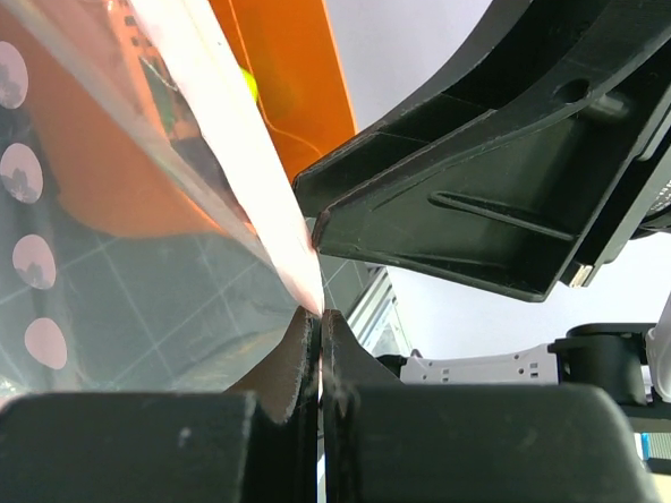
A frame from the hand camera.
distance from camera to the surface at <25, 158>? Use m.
0.339
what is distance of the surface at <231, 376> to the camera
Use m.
0.512
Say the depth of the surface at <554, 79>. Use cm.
12.7
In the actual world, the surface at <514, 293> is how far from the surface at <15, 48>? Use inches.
14.9
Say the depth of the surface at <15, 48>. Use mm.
322
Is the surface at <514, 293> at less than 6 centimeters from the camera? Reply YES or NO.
NO
